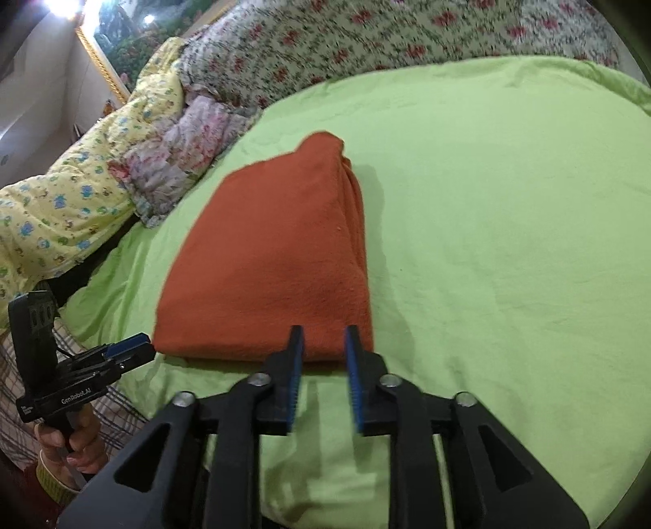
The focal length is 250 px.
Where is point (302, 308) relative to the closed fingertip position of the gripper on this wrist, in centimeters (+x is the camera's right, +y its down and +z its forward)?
(-1.5, -1.2, 3.5)

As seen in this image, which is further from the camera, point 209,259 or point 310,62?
point 310,62

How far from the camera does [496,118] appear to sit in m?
0.239

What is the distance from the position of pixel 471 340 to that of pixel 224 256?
210 mm

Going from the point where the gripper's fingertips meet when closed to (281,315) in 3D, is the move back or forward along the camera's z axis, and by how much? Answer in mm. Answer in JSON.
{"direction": "forward", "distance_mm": 38}

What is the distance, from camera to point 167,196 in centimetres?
53.4

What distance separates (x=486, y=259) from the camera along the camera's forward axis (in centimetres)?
16.0

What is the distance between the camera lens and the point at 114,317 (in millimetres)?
342

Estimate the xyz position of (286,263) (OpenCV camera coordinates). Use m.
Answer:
(-0.028, -0.006, 0.182)

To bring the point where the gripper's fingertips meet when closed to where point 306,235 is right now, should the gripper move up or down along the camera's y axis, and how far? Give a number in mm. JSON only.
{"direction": "up", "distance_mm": 64}

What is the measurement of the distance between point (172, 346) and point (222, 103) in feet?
2.339

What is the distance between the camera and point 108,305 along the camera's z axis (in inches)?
15.21

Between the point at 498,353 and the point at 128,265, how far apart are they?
0.642 meters

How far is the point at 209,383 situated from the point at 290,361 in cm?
14.5

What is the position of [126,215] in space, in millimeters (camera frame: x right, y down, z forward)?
(-503, -142, 489)

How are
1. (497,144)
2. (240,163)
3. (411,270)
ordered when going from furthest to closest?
(240,163) → (497,144) → (411,270)

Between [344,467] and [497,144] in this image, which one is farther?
[497,144]

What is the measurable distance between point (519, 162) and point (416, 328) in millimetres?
212

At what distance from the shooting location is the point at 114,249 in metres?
0.469

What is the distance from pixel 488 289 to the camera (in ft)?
0.484

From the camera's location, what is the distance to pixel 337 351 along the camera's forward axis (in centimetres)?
14.4

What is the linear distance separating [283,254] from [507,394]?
0.585 feet

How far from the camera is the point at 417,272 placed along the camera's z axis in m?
0.181

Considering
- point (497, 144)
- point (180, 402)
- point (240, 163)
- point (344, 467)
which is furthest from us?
point (240, 163)

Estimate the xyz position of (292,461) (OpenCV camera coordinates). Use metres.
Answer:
(-0.021, 0.122, 0.128)

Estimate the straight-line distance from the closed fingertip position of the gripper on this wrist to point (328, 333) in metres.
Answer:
0.020
